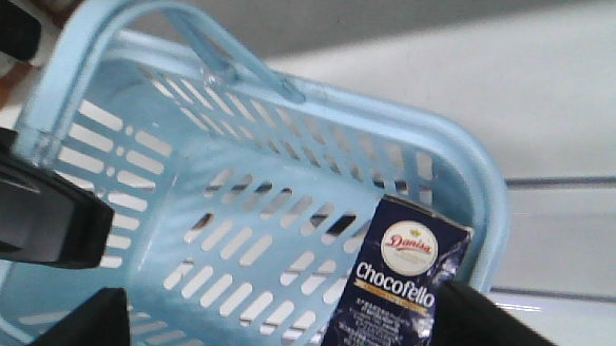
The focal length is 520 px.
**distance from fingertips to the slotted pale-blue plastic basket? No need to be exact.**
Looks like 31 cm.

